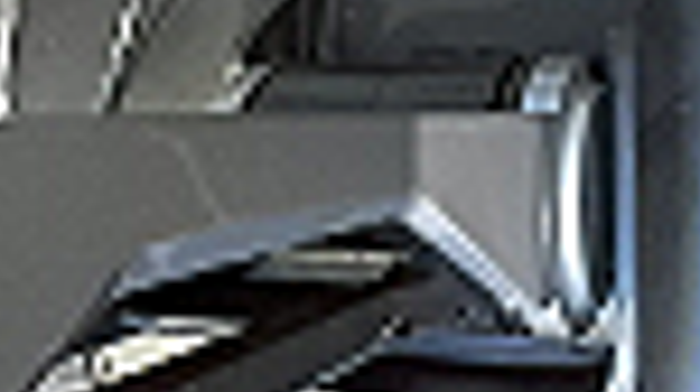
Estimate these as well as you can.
Q1. How far away does the spot at pixel (x=191, y=98) sit from the point where this was shot? Answer in centimetres.
A1. Approximately 50.9 centimeters.

Q2. From the camera, how far is the spot at pixel (x=508, y=200)? Answer in centimetres.
A2. Approximately 28.8 centimeters.

Q3. Give me the depth of the spot at pixel (x=32, y=303). Answer in centimetres.
A3. Approximately 13.3 centimeters.

Q4. Estimate the true distance between the spot at pixel (x=508, y=200) and the spot at pixel (x=331, y=14). Answer in centimetres.
A4. Approximately 23.9 centimeters.

